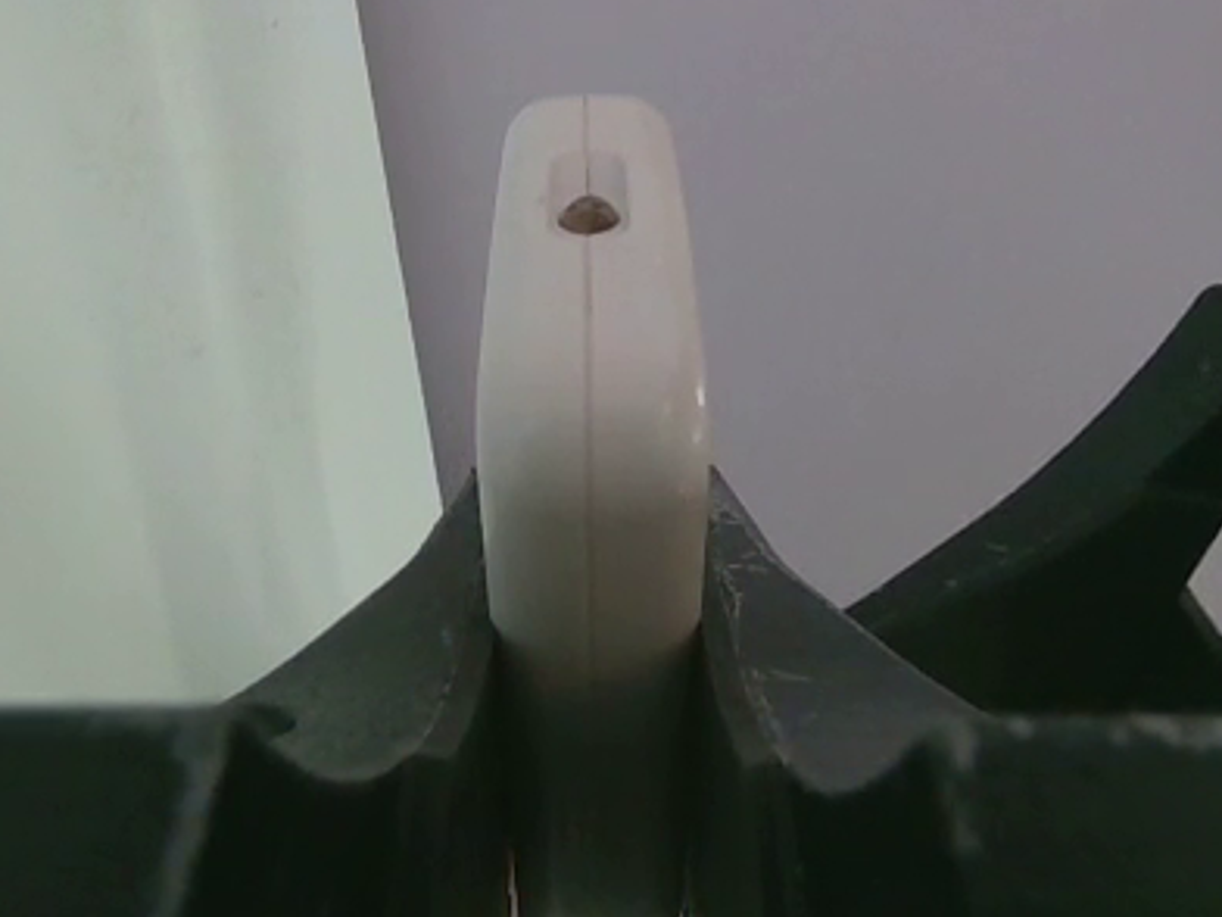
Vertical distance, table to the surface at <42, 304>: 0.0 cm.
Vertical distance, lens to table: 18.1 cm.
